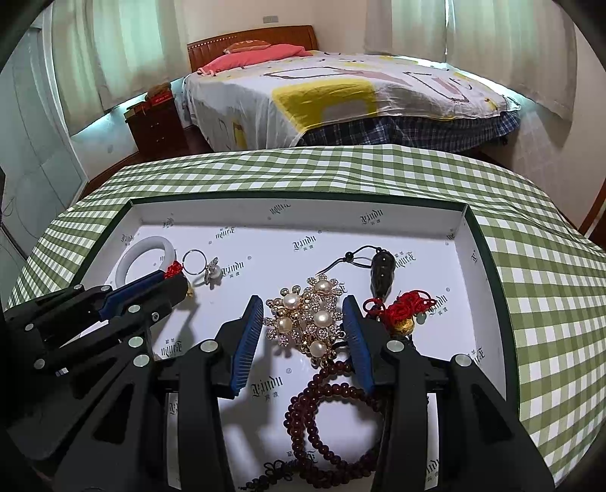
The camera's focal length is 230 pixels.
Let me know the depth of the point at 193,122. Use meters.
approximately 1.466m

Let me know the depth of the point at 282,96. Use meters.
approximately 0.335m

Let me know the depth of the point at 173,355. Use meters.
approximately 0.127m

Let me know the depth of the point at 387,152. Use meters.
approximately 0.298m

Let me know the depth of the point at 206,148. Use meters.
approximately 1.623m

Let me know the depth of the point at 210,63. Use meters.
approximately 1.461m

